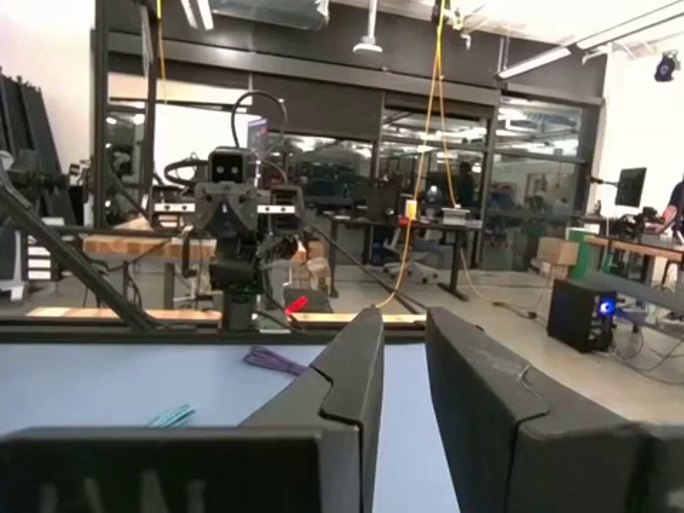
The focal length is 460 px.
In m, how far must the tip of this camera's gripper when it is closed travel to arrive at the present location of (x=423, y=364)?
0.619

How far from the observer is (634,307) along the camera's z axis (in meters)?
3.139

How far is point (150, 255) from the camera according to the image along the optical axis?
1.633 metres

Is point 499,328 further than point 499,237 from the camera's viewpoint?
No

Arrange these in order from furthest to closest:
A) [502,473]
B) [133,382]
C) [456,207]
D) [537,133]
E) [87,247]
[537,133], [456,207], [87,247], [133,382], [502,473]

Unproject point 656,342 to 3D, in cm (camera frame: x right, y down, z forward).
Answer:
(229.5, 63.0, 324.9)

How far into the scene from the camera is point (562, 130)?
4.953 meters

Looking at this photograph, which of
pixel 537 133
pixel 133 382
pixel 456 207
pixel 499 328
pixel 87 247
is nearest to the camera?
pixel 133 382

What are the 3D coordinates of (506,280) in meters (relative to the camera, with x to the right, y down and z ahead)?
(1.780, 0.253, 4.936)

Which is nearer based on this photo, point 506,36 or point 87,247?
point 87,247

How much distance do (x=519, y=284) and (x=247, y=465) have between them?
16.754ft

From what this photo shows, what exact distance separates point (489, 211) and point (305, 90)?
2.284 meters

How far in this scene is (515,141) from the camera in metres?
4.840

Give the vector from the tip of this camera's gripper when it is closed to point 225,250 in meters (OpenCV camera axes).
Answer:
(-0.189, -0.028, 0.597)

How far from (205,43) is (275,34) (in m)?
0.586

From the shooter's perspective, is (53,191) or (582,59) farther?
(582,59)

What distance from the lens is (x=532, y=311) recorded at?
12.762ft

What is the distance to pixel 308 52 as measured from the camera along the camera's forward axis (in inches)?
162.11

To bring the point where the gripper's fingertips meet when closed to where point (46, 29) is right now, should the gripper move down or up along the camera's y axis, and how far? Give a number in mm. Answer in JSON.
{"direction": "up", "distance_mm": 1605}

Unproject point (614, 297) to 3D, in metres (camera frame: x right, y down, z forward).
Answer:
(1.854, 0.276, 3.044)

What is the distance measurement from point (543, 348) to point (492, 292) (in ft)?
4.499

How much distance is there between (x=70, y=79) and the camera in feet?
11.249

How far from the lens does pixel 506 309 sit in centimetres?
393.9

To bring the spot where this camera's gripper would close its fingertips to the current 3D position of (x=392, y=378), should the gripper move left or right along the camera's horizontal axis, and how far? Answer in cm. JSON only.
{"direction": "right", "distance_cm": 5.4}

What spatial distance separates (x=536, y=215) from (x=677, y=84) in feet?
6.120

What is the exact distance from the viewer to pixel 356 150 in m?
4.362

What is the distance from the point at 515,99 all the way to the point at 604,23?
1024 millimetres
